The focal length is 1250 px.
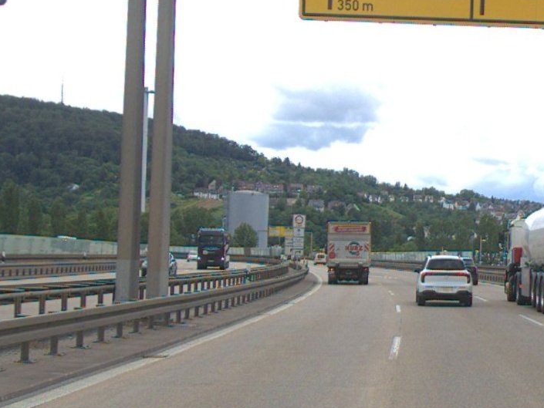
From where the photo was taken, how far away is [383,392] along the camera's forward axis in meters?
14.3

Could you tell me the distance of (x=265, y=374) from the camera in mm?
16713

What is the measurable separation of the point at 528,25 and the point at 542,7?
45 cm

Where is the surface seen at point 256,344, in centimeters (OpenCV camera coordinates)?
(-27, 242, 2259)

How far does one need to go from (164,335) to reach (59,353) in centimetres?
537

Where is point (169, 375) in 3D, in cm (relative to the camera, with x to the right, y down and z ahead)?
(-134, 215, 1656)

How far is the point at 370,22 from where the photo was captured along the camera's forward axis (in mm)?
26442

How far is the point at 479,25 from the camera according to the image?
2612cm

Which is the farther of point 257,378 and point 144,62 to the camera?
point 144,62

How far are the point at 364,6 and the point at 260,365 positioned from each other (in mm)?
10551

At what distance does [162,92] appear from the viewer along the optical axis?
27.0 metres

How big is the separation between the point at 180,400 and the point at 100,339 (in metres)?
8.45

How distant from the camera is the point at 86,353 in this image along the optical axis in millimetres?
18969

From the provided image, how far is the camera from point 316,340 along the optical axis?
78.1 ft

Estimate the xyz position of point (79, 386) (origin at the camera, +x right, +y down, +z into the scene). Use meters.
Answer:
(-2.29, 2.09, 15.23)

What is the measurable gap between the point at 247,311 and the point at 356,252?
38.5 m

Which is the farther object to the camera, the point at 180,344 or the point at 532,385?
the point at 180,344

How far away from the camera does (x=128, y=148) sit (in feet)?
88.5

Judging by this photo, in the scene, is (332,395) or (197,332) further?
(197,332)

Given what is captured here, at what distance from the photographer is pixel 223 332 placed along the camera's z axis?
86.0ft

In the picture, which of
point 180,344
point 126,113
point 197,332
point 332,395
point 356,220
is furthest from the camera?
point 356,220

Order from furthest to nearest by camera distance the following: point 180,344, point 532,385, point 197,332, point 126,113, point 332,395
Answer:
point 126,113 → point 197,332 → point 180,344 → point 532,385 → point 332,395

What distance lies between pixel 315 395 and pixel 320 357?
5644 millimetres
